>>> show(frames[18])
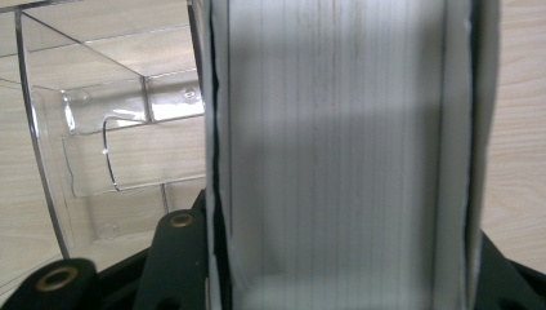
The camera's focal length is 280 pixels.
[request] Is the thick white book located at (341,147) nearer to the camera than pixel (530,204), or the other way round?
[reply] The thick white book located at (341,147).
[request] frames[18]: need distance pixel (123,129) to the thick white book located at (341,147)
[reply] 24.2 centimetres.
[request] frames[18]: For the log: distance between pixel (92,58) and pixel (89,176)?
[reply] 10.4 centimetres.
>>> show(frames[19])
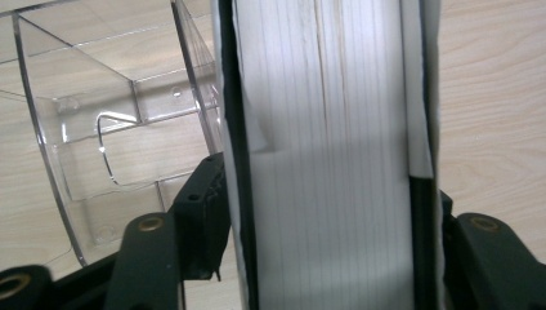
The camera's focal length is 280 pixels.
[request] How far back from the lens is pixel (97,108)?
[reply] 25.6 centimetres.
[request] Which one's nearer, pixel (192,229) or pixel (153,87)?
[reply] Pixel (192,229).
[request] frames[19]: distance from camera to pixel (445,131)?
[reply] 27.7 centimetres.
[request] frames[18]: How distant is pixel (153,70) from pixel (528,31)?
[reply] 33.6 centimetres.
